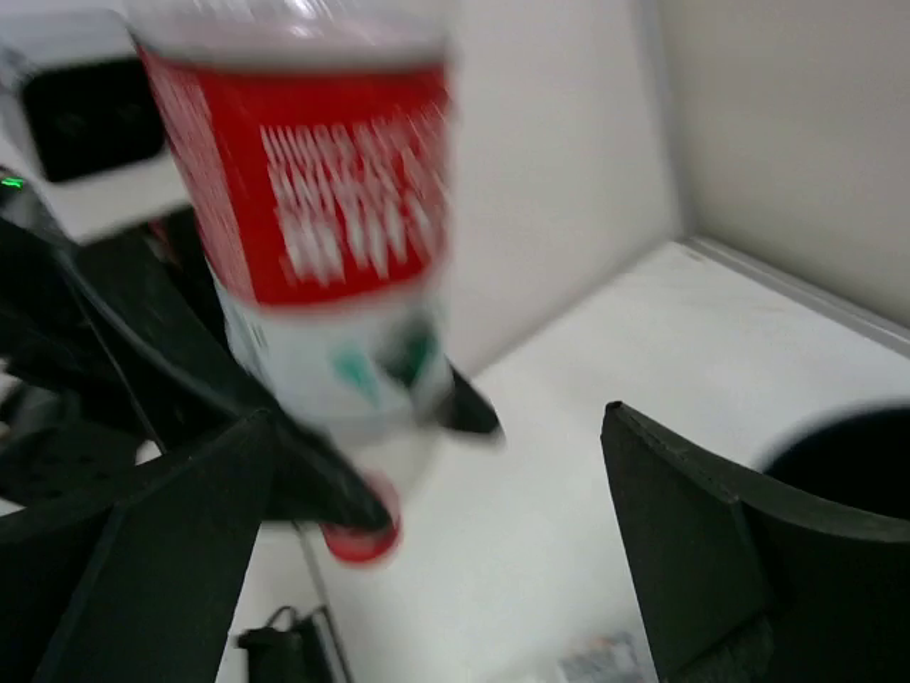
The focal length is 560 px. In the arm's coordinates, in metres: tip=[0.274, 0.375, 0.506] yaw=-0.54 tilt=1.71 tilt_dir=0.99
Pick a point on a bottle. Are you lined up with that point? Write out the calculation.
Bottle: pixel (304, 107)
Going straight down, the gripper lands: below the picture
Error right in the picture ≈ 0.004 m
Error up in the picture ≈ 0.011 m
Picture right, in the arm's axes = (cos(yaw), sin(yaw)) = (cos(-0.54), sin(-0.54)) = (0.858, -0.514)
Picture up, in the arm's axes = (-sin(yaw), cos(yaw)) = (0.514, 0.858)
Move = error right × picture right + error up × picture up = 0.004 × (0.858, -0.514) + 0.011 × (0.514, 0.858) = (0.009, 0.007) m
Goal = tip + move = (0.274, 0.375) + (0.009, 0.007) = (0.283, 0.382) m
Length of the move = √(0.009² + 0.007²) = 0.011 m
Lined up (within 0.02 m)? 0.011 < 0.02, so yes
